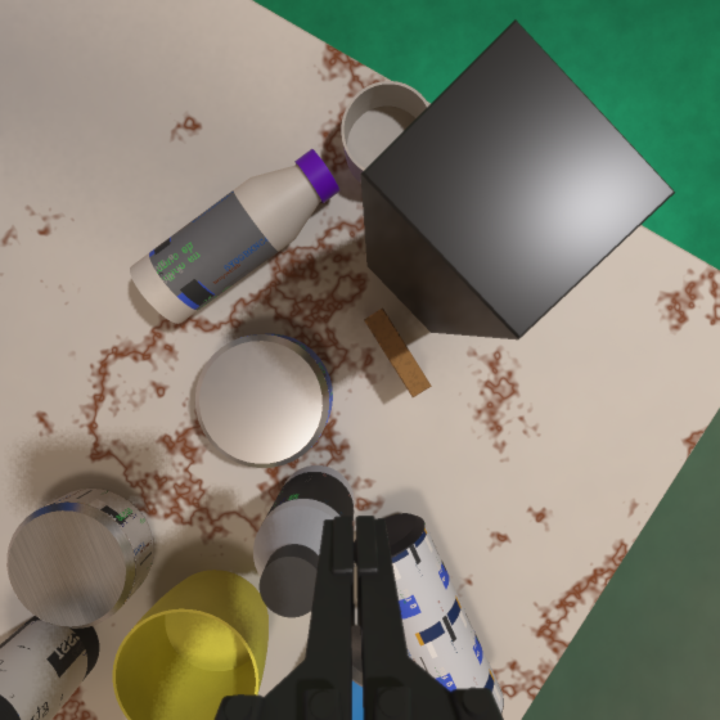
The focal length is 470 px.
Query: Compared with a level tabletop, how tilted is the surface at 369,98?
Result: 89 degrees.
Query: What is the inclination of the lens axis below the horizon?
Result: 86 degrees.
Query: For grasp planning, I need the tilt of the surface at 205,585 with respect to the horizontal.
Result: 84 degrees.
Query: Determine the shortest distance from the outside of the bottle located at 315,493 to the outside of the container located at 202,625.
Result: 1.7 in.
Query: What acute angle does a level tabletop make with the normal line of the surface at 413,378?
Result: 90 degrees.
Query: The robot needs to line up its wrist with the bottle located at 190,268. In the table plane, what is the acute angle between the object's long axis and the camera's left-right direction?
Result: 35 degrees.
